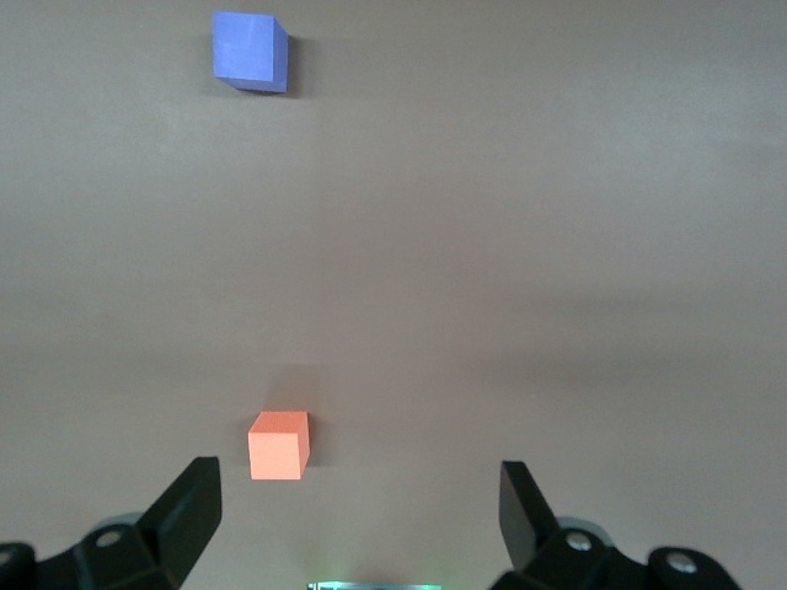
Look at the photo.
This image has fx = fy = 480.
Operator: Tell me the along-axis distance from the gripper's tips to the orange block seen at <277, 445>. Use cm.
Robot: 39cm
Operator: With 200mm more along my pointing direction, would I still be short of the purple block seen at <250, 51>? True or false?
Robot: true
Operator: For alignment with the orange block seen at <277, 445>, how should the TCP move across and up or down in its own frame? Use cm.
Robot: left by 13cm, down by 16cm
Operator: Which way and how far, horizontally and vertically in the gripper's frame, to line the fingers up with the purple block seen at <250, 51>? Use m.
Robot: left by 0.13m, up by 0.27m
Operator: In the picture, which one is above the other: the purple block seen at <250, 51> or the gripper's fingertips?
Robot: the purple block seen at <250, 51>
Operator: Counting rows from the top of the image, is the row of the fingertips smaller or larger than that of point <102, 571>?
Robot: smaller
